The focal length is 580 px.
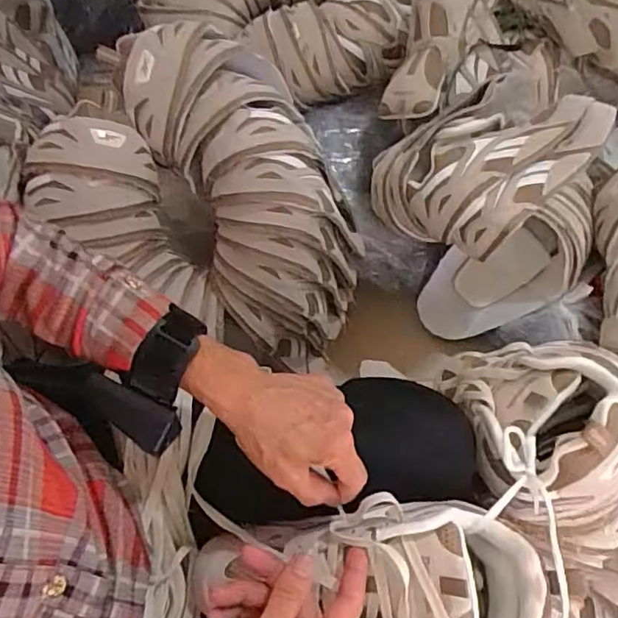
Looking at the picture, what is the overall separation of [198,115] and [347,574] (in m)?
0.543

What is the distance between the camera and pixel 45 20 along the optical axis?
104.7cm

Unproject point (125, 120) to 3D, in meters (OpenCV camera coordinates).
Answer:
(-0.217, -0.223, 0.691)

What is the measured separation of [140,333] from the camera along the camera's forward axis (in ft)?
1.295

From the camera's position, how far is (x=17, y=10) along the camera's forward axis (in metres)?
1.025

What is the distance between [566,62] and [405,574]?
37.21 inches

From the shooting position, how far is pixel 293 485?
0.404 m

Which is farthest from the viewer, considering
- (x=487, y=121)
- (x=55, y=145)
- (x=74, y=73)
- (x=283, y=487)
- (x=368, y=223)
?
(x=74, y=73)

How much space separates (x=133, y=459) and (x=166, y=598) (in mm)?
109

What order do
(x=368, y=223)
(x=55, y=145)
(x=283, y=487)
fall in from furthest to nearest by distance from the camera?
(x=368, y=223) > (x=55, y=145) > (x=283, y=487)

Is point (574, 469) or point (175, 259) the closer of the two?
point (574, 469)

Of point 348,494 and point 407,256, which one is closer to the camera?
point 348,494

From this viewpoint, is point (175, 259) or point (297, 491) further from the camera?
point (175, 259)

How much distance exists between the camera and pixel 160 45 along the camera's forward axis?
2.238 ft

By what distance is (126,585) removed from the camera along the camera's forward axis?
0.400 m

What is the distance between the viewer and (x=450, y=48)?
824 millimetres

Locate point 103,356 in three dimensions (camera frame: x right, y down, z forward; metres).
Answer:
(-0.144, 0.033, 0.410)

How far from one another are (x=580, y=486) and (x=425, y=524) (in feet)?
0.443

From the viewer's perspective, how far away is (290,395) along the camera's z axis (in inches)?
15.88

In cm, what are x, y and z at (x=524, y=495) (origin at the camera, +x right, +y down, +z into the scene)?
(17.1, 14.8, 46.2)

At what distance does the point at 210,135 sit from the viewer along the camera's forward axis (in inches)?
27.75

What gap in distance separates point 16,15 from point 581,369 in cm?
108.4

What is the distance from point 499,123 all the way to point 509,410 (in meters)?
0.418
